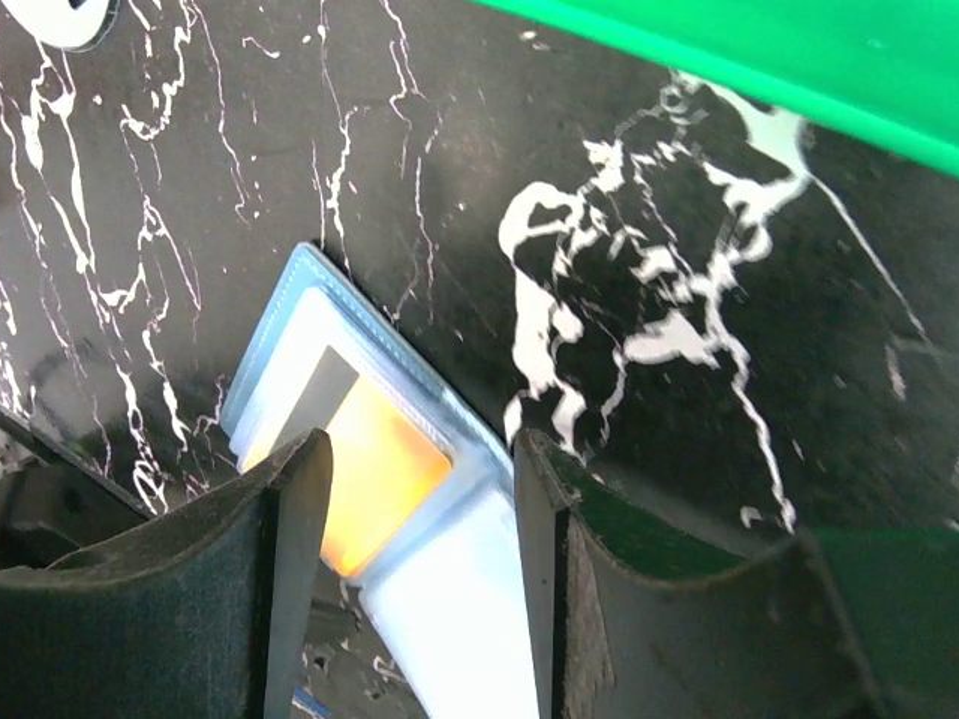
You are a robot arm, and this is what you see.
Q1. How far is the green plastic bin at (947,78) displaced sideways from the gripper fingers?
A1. 2.3in to the right

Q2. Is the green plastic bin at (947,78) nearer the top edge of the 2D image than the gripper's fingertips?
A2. yes

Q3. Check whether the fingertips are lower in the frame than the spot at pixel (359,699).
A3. no

